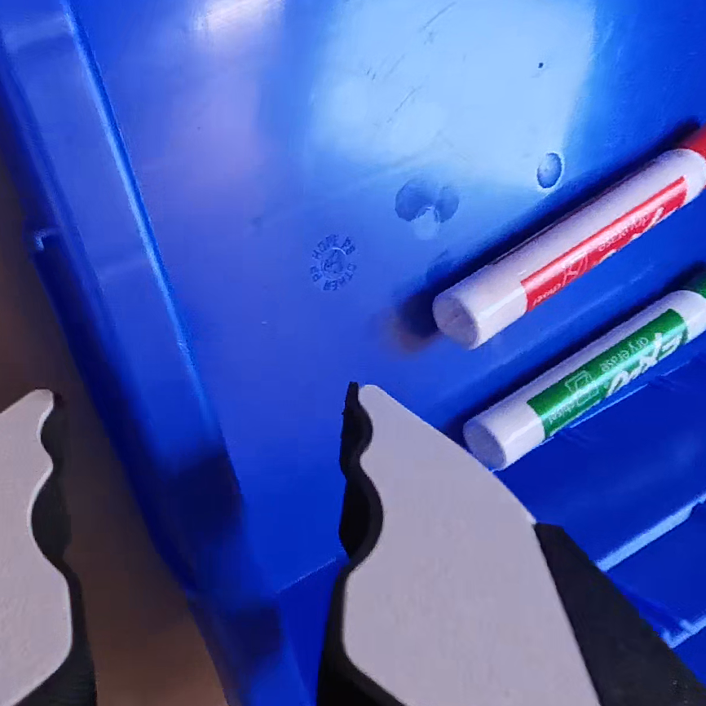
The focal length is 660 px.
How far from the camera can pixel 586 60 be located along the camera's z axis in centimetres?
22.0

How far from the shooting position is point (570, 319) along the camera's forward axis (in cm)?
24.4

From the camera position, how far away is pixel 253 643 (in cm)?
13.8

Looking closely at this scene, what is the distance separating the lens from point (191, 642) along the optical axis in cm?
18.8

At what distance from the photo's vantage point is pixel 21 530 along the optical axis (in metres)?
0.079

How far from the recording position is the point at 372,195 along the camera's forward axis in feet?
0.617

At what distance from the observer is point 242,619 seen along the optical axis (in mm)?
135
